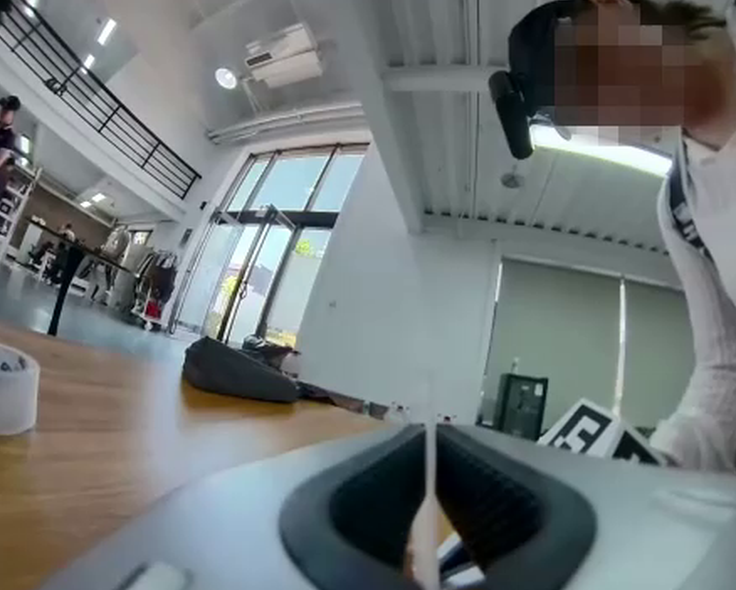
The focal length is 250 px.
Camera distance of the spot at pixel column 382, row 347? I need it in meters. -> 2.99 metres.
Please compare the spot at pixel column 636, row 404 and the spot at pixel column 336, row 88 and say which is nearer to the camera. -> The spot at pixel column 636, row 404.
The spot at pixel column 237, row 453 — depth? I need it in meters. -> 0.35 metres.
Between the spot at pixel column 237, row 453 and the spot at pixel column 336, row 88, how far is it? I need it in meters. -> 5.29 metres.
